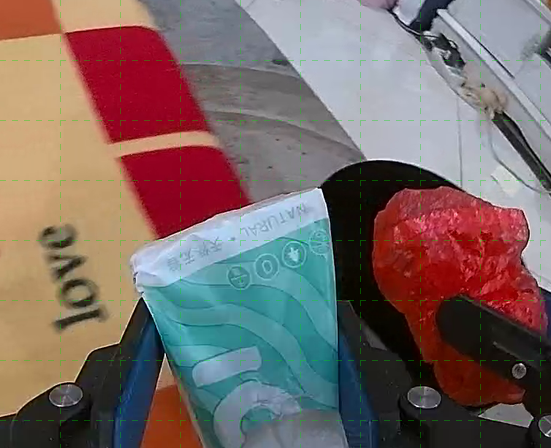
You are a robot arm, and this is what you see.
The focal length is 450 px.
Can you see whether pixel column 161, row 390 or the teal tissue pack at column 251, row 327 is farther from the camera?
pixel column 161, row 390
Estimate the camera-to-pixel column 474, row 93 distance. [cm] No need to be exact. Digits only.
148
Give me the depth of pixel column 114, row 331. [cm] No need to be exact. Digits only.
19
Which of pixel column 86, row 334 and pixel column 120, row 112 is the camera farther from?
pixel column 120, row 112
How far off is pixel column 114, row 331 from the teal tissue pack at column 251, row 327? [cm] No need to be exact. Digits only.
11
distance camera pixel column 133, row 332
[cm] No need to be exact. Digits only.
10
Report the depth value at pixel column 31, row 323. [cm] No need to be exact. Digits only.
18
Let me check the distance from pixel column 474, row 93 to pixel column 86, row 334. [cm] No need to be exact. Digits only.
162
